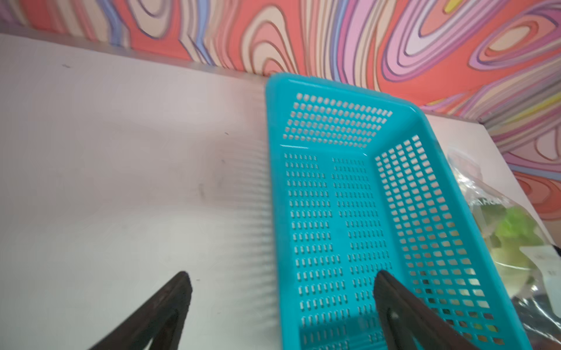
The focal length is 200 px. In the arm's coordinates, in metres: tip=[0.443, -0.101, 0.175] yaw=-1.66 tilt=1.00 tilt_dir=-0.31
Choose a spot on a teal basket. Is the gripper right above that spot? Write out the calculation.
Teal basket: pixel (372, 210)
Going straight down, the gripper lands at: (235, 285)
Gap right in the picture: about 0.215 m
Gap up in the picture: about 0.102 m
Picture right, in the arm's axes = (cos(yaw), sin(yaw)) = (cos(-1.66), sin(-1.66)) = (-0.089, -0.996)
Picture up, in the arm's axes = (-sin(yaw), cos(yaw)) = (0.996, -0.089)
Move = gap right * picture right + gap up * picture up = 0.215 * (-0.089, -0.996) + 0.102 * (0.996, -0.089) = (0.082, -0.223) m
Target = tip + move = (0.443, -0.101) + (0.082, -0.223) = (0.525, -0.324) m
Distance to move = sqrt(0.082^2 + (-0.223)^2) = 0.238 m
Lined up (within 0.02 m)? 0.238 >= 0.02, so no
